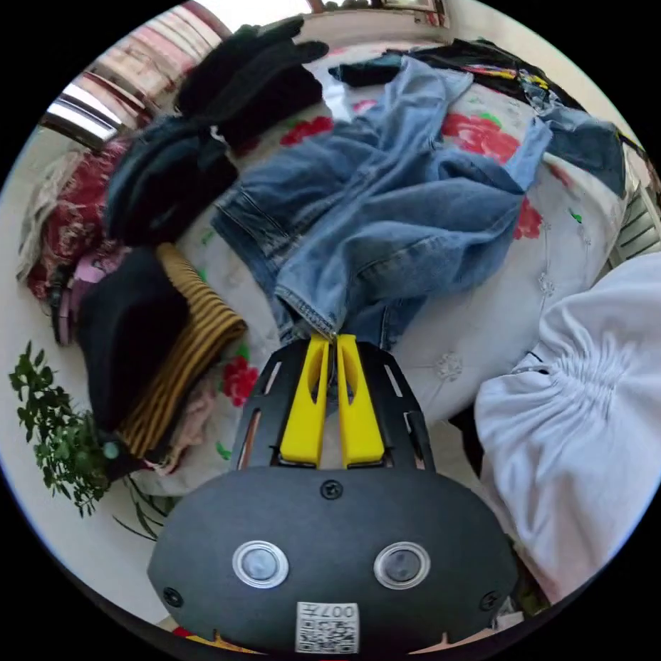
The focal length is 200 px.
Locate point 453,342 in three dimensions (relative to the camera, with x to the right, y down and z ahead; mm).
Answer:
(136, 13, 198)

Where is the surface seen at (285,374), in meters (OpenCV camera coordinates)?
(-0.021, 0.020, 0.090)

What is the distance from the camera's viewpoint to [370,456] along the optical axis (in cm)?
6.0

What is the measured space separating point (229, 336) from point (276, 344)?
0.069 meters

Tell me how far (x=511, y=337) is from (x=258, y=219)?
0.355m

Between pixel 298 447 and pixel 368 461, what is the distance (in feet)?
0.081

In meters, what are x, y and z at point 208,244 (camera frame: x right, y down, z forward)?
(-0.233, -0.163, 0.322)

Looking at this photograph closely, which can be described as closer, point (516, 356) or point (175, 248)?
point (516, 356)

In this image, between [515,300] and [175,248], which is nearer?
[515,300]

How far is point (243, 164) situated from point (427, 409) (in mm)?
568

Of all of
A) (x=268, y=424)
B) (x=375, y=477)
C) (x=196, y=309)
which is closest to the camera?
(x=375, y=477)

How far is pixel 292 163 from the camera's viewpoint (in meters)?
0.217

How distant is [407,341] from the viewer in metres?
0.213

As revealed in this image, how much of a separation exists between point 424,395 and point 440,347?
5.7cm

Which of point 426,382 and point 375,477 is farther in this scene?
point 426,382

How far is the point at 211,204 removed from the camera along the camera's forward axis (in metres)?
0.341

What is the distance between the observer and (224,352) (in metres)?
0.282

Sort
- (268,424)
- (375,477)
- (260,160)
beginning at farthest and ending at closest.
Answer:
(260,160) → (268,424) → (375,477)

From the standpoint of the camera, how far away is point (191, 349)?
22.2cm

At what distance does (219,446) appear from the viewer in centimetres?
26.9

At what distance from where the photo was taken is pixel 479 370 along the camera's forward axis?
188 millimetres

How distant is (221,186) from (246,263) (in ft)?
0.800

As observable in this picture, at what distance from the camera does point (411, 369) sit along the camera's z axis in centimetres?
21.0
